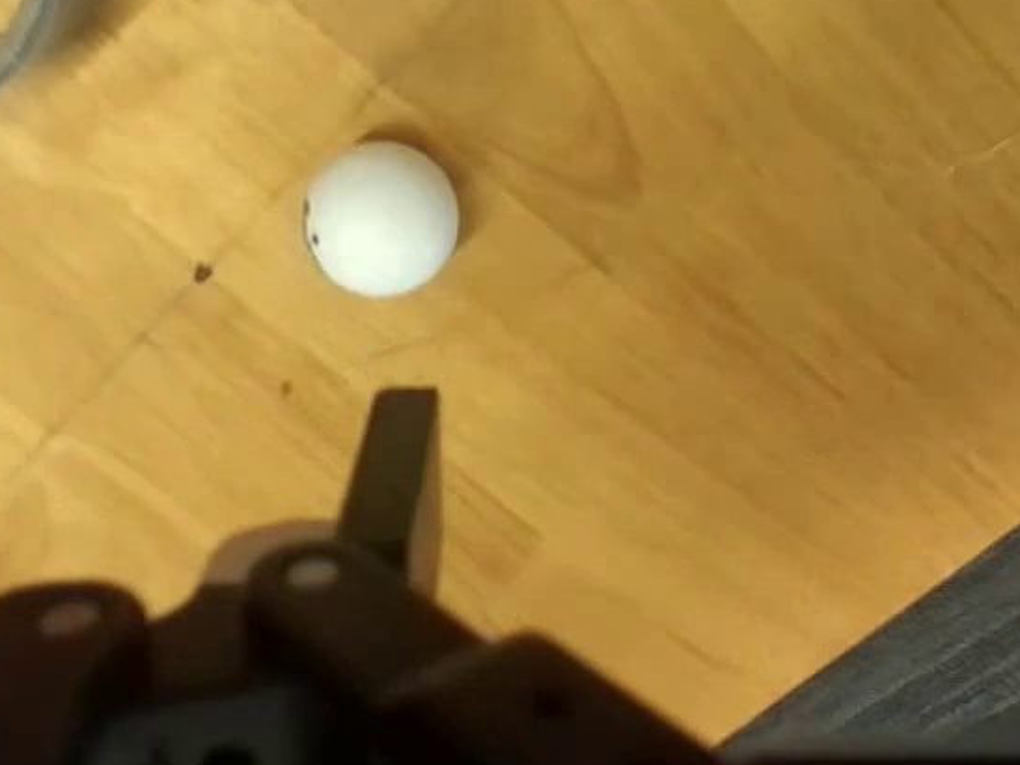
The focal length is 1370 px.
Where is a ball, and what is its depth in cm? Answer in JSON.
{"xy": [385, 215], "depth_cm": 33.9}
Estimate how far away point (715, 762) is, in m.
0.086
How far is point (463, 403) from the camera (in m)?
0.400
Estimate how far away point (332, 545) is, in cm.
11.7
